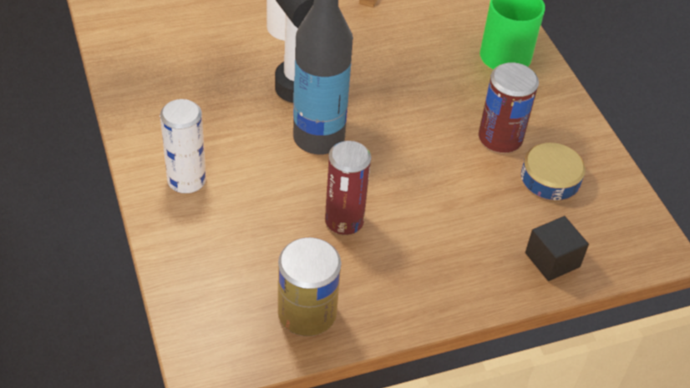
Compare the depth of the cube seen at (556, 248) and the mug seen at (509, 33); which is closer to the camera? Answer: The cube is closer to the camera.
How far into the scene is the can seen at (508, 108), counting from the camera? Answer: It's about 1.43 m away.
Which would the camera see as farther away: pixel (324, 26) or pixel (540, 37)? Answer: Pixel (540, 37) sits farther back.
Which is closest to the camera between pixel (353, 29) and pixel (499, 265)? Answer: Closer: pixel (499, 265)
